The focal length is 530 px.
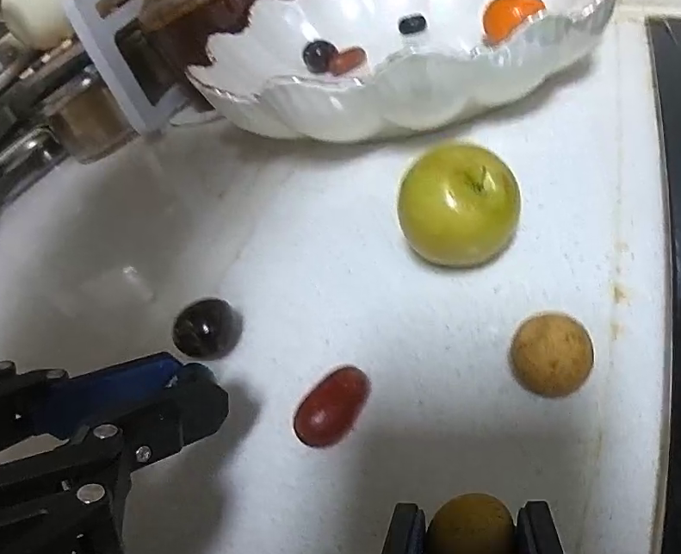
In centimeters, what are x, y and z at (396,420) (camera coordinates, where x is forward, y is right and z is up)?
(17.8, 1.9, -4.9)

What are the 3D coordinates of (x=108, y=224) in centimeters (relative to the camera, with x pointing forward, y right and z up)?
(39.3, -18.5, 4.7)

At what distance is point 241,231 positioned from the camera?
0.980 feet

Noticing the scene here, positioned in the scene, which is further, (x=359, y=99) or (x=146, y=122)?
(x=146, y=122)

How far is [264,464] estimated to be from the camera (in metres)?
0.187

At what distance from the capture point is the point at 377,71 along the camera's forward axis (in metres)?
0.225

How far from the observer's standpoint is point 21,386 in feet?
0.496

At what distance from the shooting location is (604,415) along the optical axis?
14.8cm

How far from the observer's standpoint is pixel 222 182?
351 millimetres

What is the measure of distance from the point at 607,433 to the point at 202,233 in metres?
0.249

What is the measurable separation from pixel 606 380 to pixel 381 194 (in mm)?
153

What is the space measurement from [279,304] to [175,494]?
95 millimetres

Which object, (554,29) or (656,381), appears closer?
(656,381)

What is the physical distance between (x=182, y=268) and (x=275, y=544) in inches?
6.99

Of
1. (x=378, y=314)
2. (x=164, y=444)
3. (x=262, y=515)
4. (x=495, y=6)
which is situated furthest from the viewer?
(x=495, y=6)

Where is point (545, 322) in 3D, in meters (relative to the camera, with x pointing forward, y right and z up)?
(0.156, 0.063, -0.013)

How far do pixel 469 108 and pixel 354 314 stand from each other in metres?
0.127

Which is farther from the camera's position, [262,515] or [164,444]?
[262,515]

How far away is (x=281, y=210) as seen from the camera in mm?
297

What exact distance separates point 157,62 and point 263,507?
16.86 inches

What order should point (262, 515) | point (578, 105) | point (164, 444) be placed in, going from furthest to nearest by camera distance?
1. point (578, 105)
2. point (262, 515)
3. point (164, 444)

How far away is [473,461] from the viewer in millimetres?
157

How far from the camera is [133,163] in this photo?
0.460m
